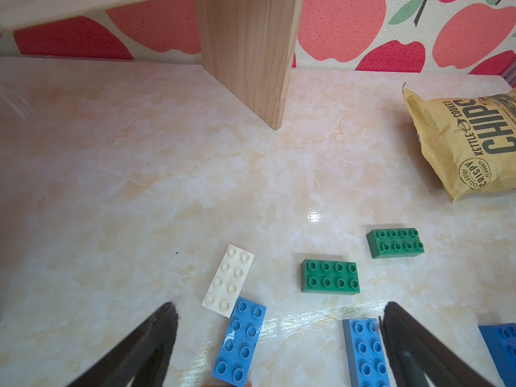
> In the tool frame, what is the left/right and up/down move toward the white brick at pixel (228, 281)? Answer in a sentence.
Move the gripper 5.6 centimeters to the left and 9.7 centimeters down.
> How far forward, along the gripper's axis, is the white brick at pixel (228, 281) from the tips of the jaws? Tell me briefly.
About 10.2 centimeters.
